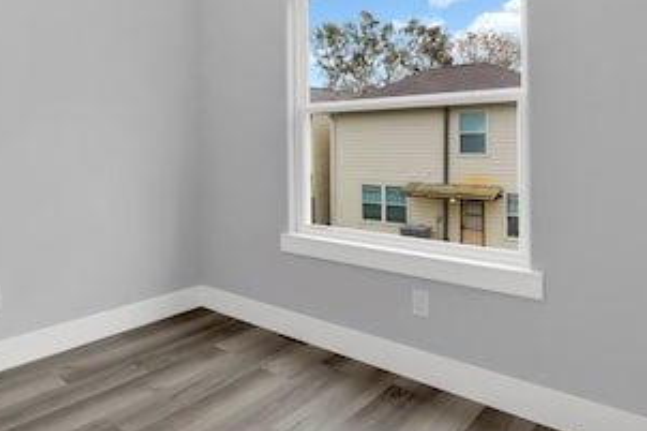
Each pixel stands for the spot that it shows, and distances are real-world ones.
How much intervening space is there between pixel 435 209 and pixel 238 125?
4.37 feet

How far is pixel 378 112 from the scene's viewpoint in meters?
3.09

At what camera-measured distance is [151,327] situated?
131 inches

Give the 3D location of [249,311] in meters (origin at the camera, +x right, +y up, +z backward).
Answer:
(-0.52, -0.61, -3.53)

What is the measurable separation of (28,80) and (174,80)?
3.52ft

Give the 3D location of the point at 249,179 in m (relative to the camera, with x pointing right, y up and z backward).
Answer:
(-0.51, 0.24, -3.44)

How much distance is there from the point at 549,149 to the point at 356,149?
1.03 m

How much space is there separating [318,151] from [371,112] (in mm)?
417

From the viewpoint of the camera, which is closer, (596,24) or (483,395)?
(596,24)

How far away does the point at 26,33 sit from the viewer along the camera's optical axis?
246 cm

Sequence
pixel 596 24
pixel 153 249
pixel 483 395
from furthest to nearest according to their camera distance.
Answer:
1. pixel 153 249
2. pixel 483 395
3. pixel 596 24

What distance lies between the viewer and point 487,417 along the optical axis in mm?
2642

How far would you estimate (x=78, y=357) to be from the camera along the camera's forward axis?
9.22 feet

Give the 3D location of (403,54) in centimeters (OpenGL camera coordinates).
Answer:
(40, 88, -295)

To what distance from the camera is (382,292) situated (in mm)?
2979

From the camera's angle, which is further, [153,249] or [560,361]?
[153,249]

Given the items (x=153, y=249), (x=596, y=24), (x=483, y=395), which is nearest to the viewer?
(x=596, y=24)

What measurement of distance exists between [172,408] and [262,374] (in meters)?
0.55

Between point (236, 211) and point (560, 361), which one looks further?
point (236, 211)

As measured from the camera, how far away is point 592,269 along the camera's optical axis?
96.3 inches

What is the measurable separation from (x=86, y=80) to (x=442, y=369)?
240 cm

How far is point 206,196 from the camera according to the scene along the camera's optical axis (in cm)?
368

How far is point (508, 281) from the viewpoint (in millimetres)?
2602
